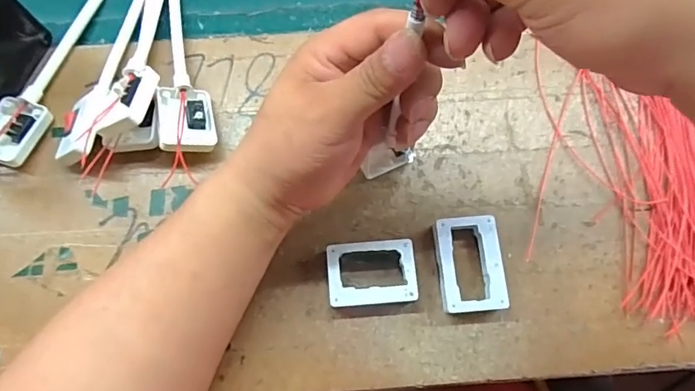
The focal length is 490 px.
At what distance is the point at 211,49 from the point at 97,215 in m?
0.148

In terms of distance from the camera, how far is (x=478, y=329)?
0.323 m

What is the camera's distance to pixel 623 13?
0.136 m

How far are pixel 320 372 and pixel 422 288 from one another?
0.086 m

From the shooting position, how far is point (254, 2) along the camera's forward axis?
0.386 m

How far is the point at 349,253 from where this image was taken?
1.056ft

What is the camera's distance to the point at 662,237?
33.2 cm

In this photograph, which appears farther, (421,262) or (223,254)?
(421,262)

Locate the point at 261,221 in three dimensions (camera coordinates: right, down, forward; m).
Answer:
(-0.047, 0.014, 0.267)

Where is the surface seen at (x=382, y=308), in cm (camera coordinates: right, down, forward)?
(2.3, 7.4, 32.7)

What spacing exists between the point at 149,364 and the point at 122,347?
0.054 feet

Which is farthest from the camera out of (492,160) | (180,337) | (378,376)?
(492,160)

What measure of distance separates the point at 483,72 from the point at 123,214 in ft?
0.927

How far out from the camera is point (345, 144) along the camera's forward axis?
0.242 metres

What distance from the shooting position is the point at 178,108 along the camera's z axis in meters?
0.342

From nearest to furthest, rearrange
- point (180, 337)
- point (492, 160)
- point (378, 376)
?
point (180, 337) < point (378, 376) < point (492, 160)

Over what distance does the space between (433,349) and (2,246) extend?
29.8 centimetres

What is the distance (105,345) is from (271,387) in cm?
10.9

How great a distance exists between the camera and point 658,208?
338mm

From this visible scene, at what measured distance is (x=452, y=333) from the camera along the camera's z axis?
1.059 feet

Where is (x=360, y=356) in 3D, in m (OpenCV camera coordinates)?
(0.009, 0.104, 0.320)

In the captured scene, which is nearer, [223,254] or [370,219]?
[223,254]

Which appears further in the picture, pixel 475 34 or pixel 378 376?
pixel 378 376
